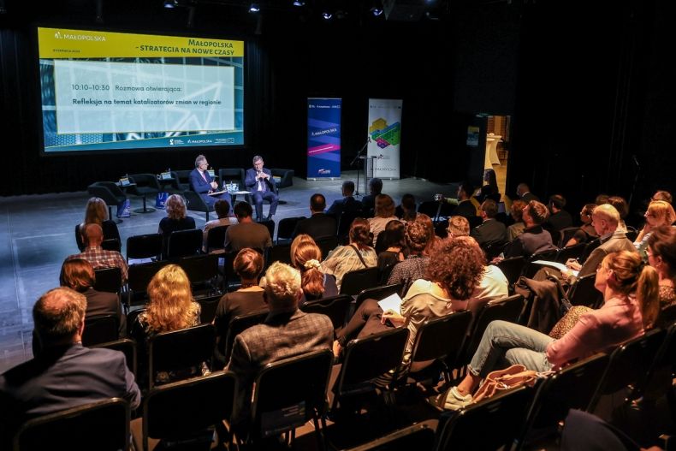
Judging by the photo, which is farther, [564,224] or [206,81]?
[206,81]

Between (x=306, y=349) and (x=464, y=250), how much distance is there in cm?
116

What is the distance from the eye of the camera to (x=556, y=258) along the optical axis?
5.66m

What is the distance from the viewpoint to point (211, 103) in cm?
1391

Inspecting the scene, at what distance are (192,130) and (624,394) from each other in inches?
455

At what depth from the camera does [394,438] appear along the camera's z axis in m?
2.14

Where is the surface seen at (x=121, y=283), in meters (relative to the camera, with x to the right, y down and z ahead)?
(-1.87, 0.50, 5.32)

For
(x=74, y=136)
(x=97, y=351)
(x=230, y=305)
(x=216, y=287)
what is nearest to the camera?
(x=97, y=351)

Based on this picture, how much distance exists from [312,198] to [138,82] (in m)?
7.24

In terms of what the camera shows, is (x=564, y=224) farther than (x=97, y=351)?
Yes

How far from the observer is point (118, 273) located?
17.1 feet

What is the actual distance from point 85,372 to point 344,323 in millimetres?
2043

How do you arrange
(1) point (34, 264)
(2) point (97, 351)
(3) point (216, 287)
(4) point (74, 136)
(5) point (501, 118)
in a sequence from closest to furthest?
1. (2) point (97, 351)
2. (3) point (216, 287)
3. (1) point (34, 264)
4. (4) point (74, 136)
5. (5) point (501, 118)

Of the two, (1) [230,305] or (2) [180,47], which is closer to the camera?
(1) [230,305]

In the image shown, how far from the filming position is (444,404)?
365 cm

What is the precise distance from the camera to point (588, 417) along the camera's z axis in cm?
217

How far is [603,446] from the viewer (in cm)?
209

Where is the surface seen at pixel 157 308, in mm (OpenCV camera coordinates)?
(-1057, 487, 3605)

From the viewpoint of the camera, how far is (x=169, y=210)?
7.08m

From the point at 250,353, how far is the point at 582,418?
1552mm

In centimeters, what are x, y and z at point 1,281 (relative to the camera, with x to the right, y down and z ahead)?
(-395, 66, 720)

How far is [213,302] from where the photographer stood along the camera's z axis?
4.40 meters

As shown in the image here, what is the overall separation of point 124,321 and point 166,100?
9.83m
